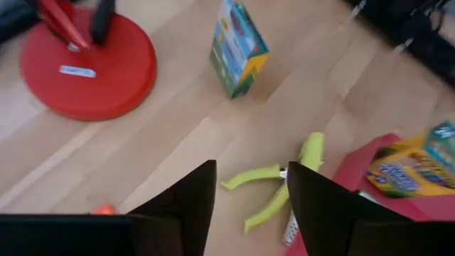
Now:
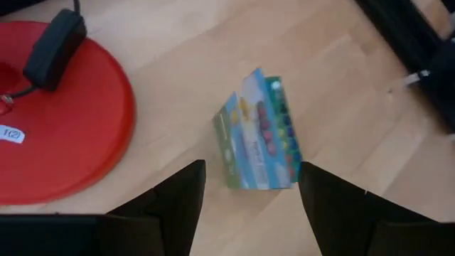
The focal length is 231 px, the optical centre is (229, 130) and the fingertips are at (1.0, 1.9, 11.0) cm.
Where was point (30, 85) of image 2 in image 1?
[92, 40]
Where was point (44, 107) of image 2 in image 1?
[100, 56]
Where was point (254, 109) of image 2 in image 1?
[229, 17]
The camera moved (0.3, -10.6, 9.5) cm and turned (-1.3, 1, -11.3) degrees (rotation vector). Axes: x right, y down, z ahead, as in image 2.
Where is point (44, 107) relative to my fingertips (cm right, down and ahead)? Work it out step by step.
Match in image 1: (100, 56)
Lens distortion: small
Corrected for the turn = (100, 56) rotated by (1.3, -1, 11.3) degrees = (111, 25)
Parallax in y = 25 - 107 = -82 px
Pixels from centre = 25 - 130 = -105 px
Depth = (focal length * move down - pixels from centre * move ahead) / parallax = (231 * (-10.6) - (-105) * 9.5) / (-82) = (-2448.6 - (-997.5)) / (-82) = -1451.1 / (-82) = 17.7 cm
Right of the camera ~ -14.4 cm
Down from the camera ~ -1.8 cm
From the fingertips = (right, down, depth) - fingertips = (-14.4, -1.8, 17.7) - (1.0, 1.9, 11.0) = (-15.4, -3.7, 6.7) cm
Between the fingers? no
